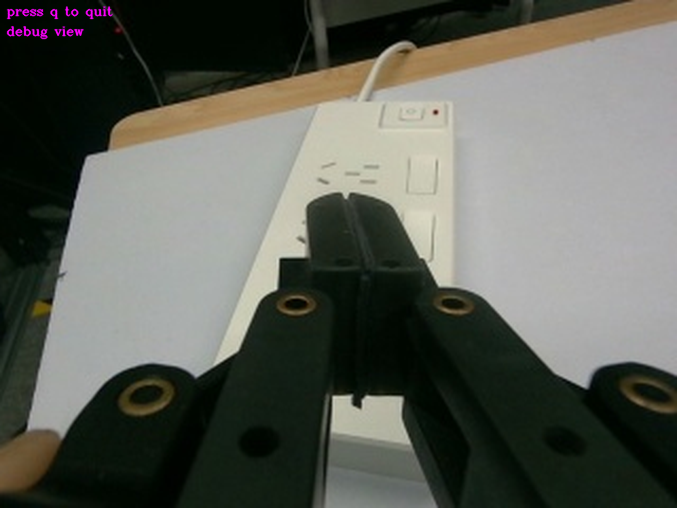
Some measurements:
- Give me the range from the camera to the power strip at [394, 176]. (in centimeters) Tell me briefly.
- About 24.1cm from the camera.
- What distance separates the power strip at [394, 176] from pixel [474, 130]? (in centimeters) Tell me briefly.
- 10.0cm
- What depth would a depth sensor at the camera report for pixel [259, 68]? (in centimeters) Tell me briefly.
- About 188.0cm.
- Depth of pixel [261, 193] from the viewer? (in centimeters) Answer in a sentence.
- I'd say 28.1cm.
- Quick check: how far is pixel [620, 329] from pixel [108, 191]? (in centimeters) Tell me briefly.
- Roughly 29.9cm in a straight line.
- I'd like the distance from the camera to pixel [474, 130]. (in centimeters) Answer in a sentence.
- That's 30.8cm.
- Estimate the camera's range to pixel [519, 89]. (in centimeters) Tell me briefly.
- Depth: 33.9cm.
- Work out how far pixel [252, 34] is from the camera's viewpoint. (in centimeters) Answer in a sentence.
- Its depth is about 178.3cm.
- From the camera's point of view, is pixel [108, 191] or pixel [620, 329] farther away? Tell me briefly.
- Looks like pixel [108, 191].
